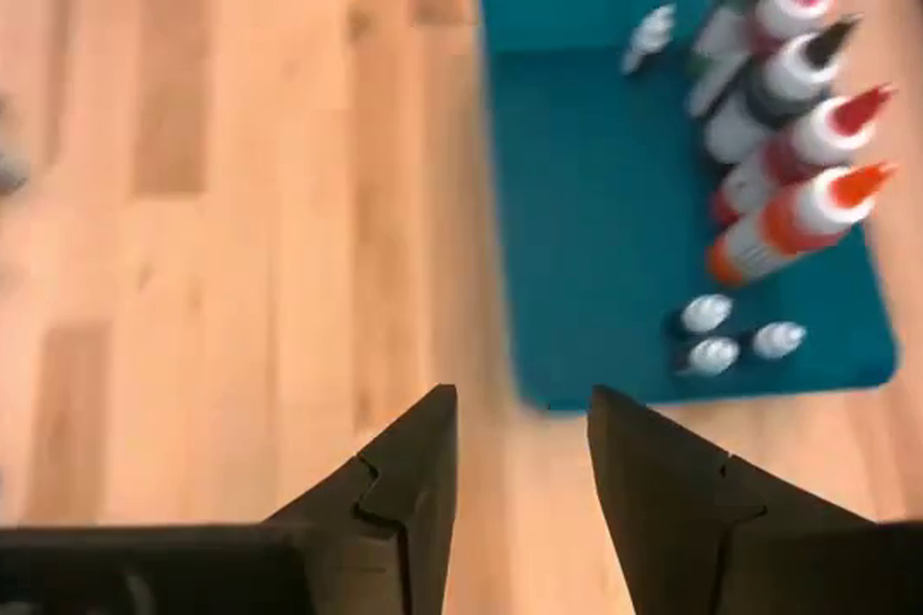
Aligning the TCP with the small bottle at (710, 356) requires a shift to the right.
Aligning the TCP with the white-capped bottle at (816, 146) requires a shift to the right.
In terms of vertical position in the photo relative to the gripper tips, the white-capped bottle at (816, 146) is further up.
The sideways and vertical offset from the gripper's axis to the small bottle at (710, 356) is 4.5in right and 2.7in down.
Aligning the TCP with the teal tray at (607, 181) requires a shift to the right.
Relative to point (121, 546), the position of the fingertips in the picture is higher.
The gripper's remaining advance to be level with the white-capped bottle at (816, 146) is 6.7in.
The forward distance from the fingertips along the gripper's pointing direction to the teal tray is 10.2in.
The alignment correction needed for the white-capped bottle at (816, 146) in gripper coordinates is 5.9in right and 1.5in up.
